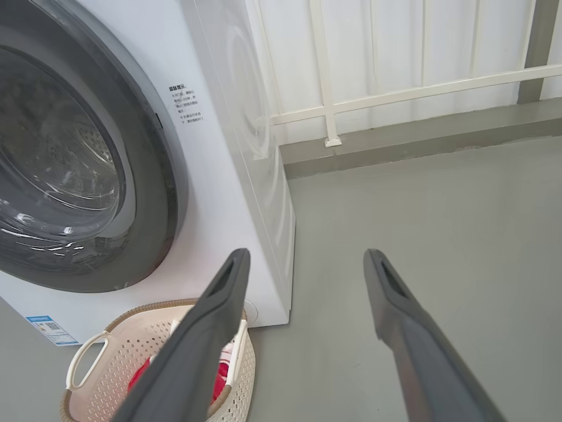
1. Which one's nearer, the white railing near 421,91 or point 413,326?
Point 413,326.
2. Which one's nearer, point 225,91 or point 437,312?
Point 225,91.
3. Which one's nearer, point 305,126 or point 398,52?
Point 398,52.
